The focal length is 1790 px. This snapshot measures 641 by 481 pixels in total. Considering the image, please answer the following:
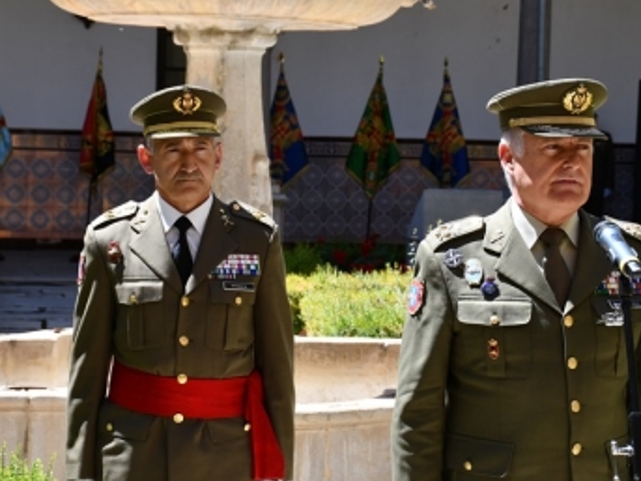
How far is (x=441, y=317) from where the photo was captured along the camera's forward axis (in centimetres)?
400

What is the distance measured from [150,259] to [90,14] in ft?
10.2

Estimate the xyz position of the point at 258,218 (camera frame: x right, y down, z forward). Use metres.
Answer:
(-0.17, -0.06, 4.96)

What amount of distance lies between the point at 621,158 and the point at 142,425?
17497mm

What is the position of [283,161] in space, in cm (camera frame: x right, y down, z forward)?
(-42, -89, 2017)

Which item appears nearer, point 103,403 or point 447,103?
point 103,403

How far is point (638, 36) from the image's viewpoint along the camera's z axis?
21948 mm

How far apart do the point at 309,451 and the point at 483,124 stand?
15.1 metres

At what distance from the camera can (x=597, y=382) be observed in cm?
400

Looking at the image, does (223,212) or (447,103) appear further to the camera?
(447,103)

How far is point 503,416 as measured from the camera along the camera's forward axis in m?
3.97

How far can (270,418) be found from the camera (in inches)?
188

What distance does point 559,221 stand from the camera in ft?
13.1

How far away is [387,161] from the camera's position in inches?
813

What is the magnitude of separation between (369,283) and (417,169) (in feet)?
28.7

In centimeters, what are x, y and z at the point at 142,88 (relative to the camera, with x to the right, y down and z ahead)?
(-206, -176, 2069)

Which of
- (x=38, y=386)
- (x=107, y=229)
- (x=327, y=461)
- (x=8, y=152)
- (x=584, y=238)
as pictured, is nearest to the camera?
(x=584, y=238)

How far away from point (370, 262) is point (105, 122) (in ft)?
16.0

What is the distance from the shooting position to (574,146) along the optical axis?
394 cm

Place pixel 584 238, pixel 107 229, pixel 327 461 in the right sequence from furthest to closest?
pixel 327 461, pixel 107 229, pixel 584 238

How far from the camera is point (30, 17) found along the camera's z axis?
66.7 ft

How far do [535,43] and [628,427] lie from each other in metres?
13.7

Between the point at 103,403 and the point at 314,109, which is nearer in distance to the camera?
the point at 103,403
